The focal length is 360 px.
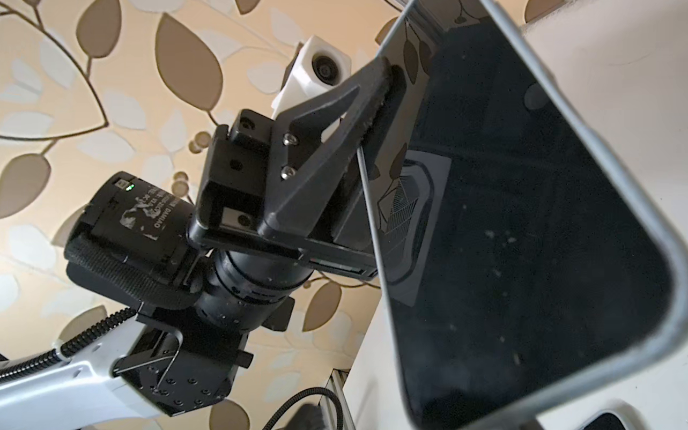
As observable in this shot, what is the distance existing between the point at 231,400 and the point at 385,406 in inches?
14.52

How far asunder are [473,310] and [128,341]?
28.2cm

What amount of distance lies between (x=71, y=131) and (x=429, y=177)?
0.738m

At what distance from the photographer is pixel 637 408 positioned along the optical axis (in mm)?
212

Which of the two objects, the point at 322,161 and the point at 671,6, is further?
the point at 671,6

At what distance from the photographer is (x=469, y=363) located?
79mm

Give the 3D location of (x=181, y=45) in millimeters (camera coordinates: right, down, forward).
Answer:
(-272, -277, 695)

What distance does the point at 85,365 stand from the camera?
290 mm

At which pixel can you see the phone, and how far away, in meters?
(525, 217), 0.076 meters

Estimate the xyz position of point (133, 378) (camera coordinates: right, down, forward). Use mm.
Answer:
(-138, 104, 276)

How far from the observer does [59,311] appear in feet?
2.291

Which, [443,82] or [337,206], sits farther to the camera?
[337,206]

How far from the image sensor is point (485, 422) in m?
0.072

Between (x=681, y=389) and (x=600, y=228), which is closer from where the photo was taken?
(x=600, y=228)

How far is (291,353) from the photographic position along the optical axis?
77.4cm

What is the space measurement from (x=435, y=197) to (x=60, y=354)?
0.319 metres

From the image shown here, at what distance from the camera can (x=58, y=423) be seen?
1.021 feet

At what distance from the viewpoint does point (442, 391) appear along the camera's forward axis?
0.084 metres
